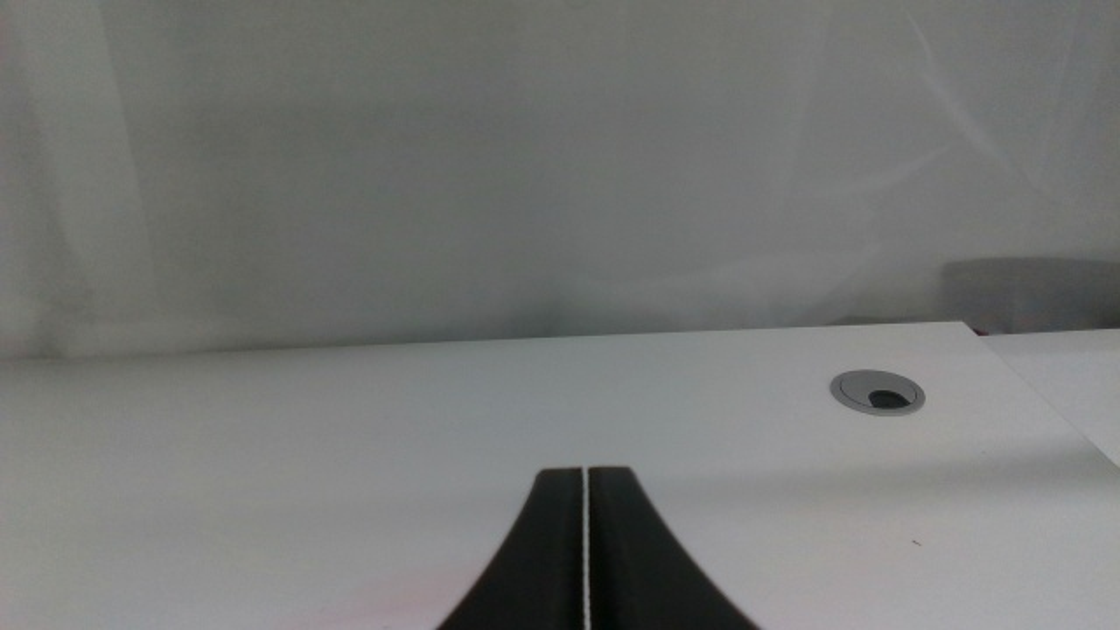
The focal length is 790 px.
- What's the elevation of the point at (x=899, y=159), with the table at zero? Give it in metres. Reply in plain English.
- Relative to the table, the height of the point at (x=899, y=159) is 0.115 m.
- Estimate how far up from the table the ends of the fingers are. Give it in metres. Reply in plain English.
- To bring its tips level with the table, the hand must descend 0.184 m.
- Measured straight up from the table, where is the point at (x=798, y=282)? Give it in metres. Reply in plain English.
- Measured up from the table, the point at (x=798, y=282) is at 0.022 m.
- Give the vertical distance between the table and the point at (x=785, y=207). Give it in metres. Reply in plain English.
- Measured up from the table, the point at (x=785, y=207) is at 0.084 m.
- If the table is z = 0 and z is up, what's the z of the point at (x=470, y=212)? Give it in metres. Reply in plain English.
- Measured up from the table, the point at (x=470, y=212) is at 0.098 m.
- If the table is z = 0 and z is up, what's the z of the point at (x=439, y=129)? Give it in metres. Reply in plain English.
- The point at (x=439, y=129) is 0.159 m above the table.
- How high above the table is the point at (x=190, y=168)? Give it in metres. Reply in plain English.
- Relative to the table, the height of the point at (x=190, y=168) is 0.142 m.
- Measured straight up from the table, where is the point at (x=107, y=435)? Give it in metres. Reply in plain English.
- The point at (x=107, y=435) is 0.000 m above the table.
